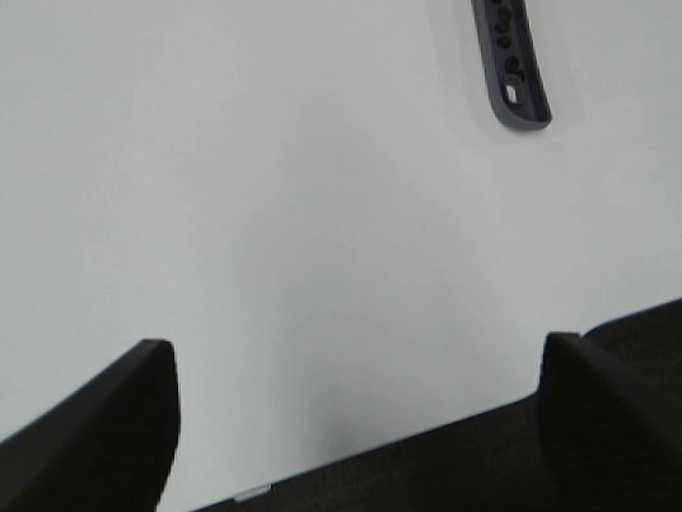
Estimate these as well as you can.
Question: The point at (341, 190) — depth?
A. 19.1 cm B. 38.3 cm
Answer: B

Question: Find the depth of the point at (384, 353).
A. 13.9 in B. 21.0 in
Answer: A

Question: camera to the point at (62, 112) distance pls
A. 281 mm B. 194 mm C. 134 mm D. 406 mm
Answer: D

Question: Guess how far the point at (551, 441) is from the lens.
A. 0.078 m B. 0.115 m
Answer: B

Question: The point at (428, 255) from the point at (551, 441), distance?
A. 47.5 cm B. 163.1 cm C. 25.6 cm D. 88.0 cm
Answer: C

